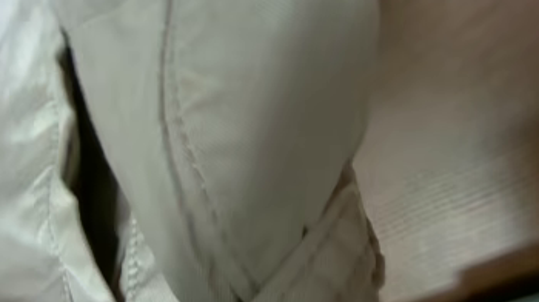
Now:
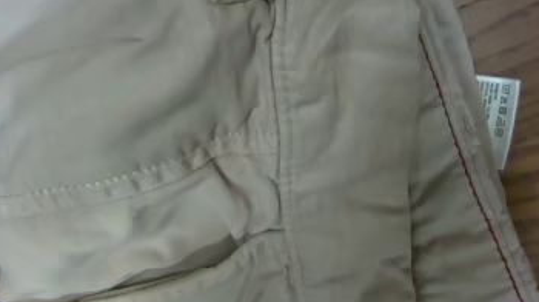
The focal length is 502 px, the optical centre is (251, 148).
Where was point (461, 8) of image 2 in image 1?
out of view
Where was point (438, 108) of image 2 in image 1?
out of view
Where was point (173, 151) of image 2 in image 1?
out of view
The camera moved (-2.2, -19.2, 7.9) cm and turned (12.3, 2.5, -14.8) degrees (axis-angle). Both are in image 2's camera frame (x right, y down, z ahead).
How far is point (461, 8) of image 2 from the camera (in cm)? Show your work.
Match in image 1: out of view, so can't triangulate
Depth ≈ 20.0 cm
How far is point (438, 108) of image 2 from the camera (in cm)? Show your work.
Match in image 1: out of view, so can't triangulate
Depth ≈ 19.4 cm
